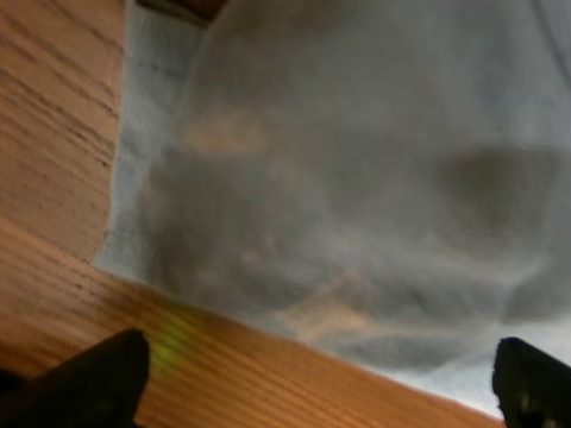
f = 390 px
Operator: Compare the depth of point (320, 52) and point (60, 255). Which is farther?
a) point (60, 255)
b) point (320, 52)
Robot: a
Operator: Need depth of point (297, 25) from the camera.
a) 4.6 cm
b) 6.5 cm
Robot: b
Operator: What's the camera's distance to point (334, 107)?
a) 12.2 cm
b) 7.3 cm
Robot: b
Operator: Find the distance between point (485, 139) and the camera.
a) 7.2 cm
b) 21.3 cm
c) 36.7 cm
d) 12.4 cm
Robot: a
